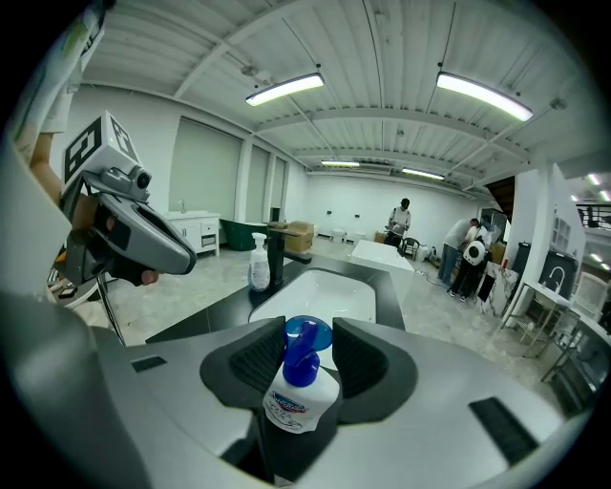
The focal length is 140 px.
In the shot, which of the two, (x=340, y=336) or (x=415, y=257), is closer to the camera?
(x=340, y=336)

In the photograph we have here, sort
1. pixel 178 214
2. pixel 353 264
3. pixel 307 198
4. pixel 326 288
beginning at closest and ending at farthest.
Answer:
pixel 326 288 < pixel 353 264 < pixel 178 214 < pixel 307 198

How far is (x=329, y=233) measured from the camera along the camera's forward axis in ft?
17.347

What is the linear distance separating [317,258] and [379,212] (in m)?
4.582

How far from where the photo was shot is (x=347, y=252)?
4.048 meters

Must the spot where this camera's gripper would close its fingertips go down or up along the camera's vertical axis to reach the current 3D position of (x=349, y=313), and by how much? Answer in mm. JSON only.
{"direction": "down", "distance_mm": 190}

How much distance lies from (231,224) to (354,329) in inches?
127.40

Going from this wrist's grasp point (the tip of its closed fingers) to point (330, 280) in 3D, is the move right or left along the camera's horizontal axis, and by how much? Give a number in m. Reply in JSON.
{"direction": "right", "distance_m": 0.108}

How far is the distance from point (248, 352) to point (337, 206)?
532.5 centimetres

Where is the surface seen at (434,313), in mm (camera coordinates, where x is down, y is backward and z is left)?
(921, -1506, -1738)

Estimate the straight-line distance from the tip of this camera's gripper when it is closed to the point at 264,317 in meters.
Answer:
0.308

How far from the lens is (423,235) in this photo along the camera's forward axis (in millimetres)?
4021

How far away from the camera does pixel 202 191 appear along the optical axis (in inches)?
95.88

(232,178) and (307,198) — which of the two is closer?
(232,178)

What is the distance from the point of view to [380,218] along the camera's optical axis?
4565mm

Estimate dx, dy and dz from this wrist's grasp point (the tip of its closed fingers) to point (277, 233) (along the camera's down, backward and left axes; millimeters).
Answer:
(-96, -346, 93)

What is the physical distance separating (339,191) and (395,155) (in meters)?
2.242

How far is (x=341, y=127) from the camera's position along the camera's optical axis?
100.96 inches

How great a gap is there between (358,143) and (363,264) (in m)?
3.314

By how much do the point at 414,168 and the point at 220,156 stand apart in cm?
502.6

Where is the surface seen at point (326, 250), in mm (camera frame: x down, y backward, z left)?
(104, -3948, -474)

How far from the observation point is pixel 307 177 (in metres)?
5.202

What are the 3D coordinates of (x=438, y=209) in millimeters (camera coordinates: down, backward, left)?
(-1217, -3679, -4222)

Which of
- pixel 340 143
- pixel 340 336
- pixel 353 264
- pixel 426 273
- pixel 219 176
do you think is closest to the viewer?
pixel 340 336

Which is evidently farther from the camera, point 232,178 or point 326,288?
point 232,178

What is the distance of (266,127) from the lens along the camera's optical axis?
8.610ft

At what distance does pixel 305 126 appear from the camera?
268.6 centimetres
